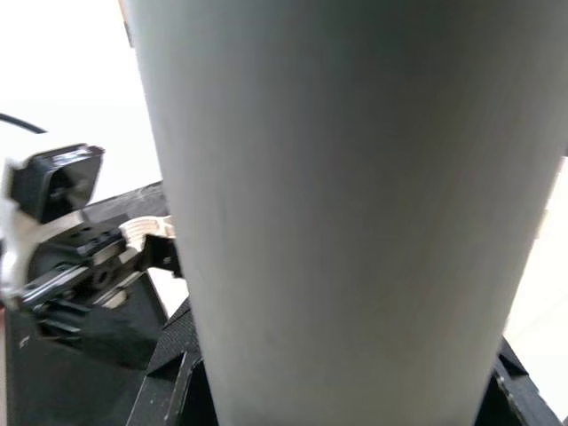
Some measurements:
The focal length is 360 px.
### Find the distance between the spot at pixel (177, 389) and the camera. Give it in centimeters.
The camera is 6.1 cm from the spot at pixel (177, 389).

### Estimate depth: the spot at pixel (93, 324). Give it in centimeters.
It's roughly 18.8 cm from the lens.

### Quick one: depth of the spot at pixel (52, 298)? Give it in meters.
Its depth is about 0.187 m.

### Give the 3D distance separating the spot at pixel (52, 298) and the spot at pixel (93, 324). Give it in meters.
I'd say 0.025 m.

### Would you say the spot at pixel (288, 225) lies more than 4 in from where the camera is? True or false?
false

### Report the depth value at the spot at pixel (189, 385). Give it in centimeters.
Maybe 6.2 cm.

